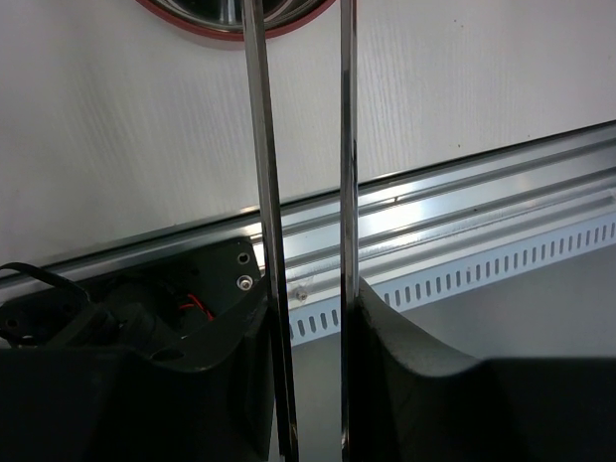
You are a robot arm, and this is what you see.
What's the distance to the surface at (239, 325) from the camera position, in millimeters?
About 93 mm from the camera.

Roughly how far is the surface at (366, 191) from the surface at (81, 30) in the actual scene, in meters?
Straight line: 0.235 m.

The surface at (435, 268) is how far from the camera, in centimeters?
Roughly 37.4 cm from the viewpoint.

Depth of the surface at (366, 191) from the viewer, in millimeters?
Estimated at 334 mm.

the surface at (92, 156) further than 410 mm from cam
Nope

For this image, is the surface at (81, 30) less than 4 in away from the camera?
Nope

